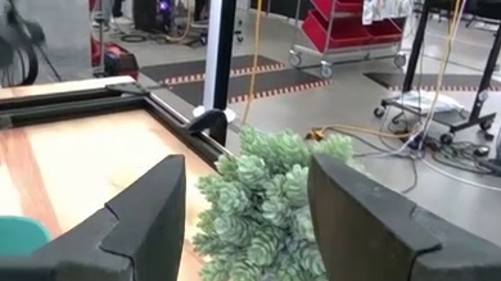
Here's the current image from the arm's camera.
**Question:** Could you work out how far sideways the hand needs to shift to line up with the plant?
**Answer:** right: 2.0 cm

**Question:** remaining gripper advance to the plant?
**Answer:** 11.9 cm

